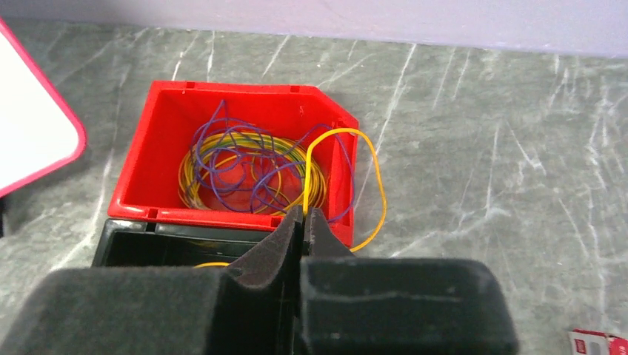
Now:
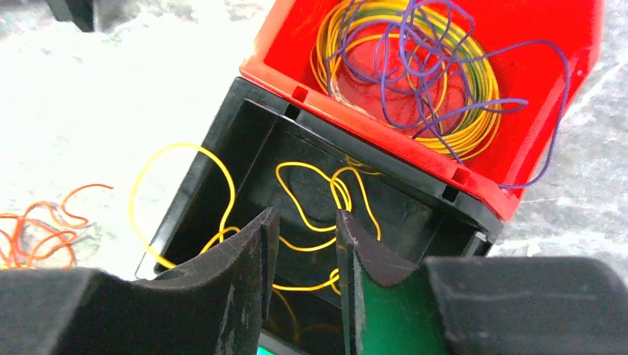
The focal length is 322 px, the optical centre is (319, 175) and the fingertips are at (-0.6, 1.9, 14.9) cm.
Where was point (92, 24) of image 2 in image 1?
[3, 233]
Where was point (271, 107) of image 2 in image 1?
[135, 230]
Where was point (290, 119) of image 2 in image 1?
[151, 232]
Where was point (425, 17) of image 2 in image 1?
[248, 138]
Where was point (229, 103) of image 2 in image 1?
[104, 239]
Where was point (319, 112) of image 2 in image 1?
[170, 220]
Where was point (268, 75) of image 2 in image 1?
[128, 209]
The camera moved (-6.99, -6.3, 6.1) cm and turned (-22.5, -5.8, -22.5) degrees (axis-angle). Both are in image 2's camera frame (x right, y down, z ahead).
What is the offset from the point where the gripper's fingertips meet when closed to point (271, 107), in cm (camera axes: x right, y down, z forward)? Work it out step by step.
In image 1: (135, 230)
Lens distortion: small
Corrected for the turn = (135, 230) rotated by (22.5, 5.8, 22.5) degrees = (185, 36)
Parallax in x = 185 − 271 = -86 px
Pixels from centre = 185 − 319 = -134 px
Depth = (focal length × move right − pixels from centre × move ahead) ÷ parallax = (322 × (-6.99) − (-134) × 6.1) ÷ (-86) = (-2250.78 − (-817.4)) ÷ (-86) = -1433.38 ÷ (-86) = 16.7 cm
Right of the camera = (x − centre x) × depth ÷ focal length = (271 − 319) × 16.7 ÷ 322 = -2.5 cm
Down from the camera = (y − centre y) × depth ÷ focal length = (107 − 175) × 16.7 ÷ 322 = -3.5 cm
Offset = (right, down, depth) − fingertips = (-2.5, -3.5, 16.7) − (-0.6, 1.9, 14.9) = (-1.9, -5.4, 1.8) cm
Between the fingers? no
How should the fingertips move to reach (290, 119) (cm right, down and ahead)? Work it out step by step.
In image 1: (151, 232)
Lens distortion: small
Corrected for the turn = (151, 232) rotated by (22.5, 5.8, 22.5) degrees = (199, 44)
Parallax in x = 199 − 290 = -91 px
Pixels from centre = 199 − 319 = -120 px
Depth = (focal length × move right − pixels from centre × move ahead) ÷ parallax = (322 × (-6.99) − (-120) × 6.1) ÷ (-91) = (-2250.78 − (-732)) ÷ (-91) = -1518.78 ÷ (-91) = 16.7 cm
Right of the camera = (x − centre x) × depth ÷ focal length = (290 − 319) × 16.7 ÷ 322 = -1.5 cm
Down from the camera = (y − centre y) × depth ÷ focal length = (119 − 175) × 16.7 ÷ 322 = -2.9 cm
Offset = (right, down, depth) − fingertips = (-1.5, -2.9, 16.7) − (-0.6, 1.9, 14.9) = (-0.9, -4.8, 1.8) cm
Between the fingers? no
